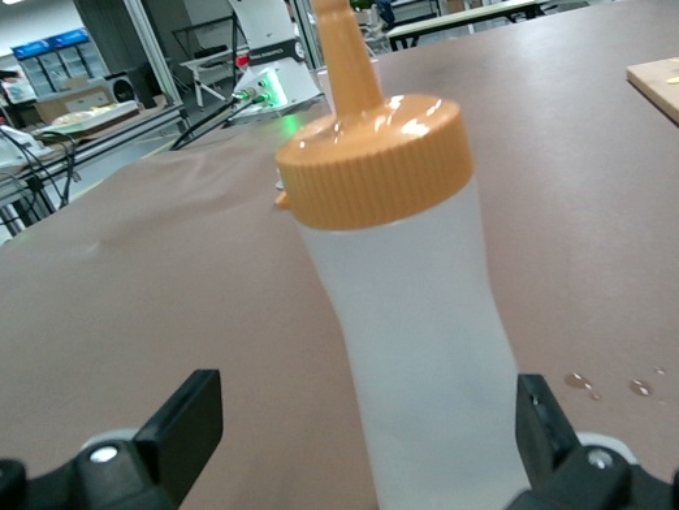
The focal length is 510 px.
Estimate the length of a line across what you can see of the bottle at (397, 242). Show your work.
True span ≈ 4.7 cm
Endpoints: (314, 262), (480, 224)
Apparent span = √((480 - 314)² + (262 - 224)²) = 170 px
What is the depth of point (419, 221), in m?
0.122
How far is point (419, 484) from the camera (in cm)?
15.7
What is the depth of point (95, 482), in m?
0.097
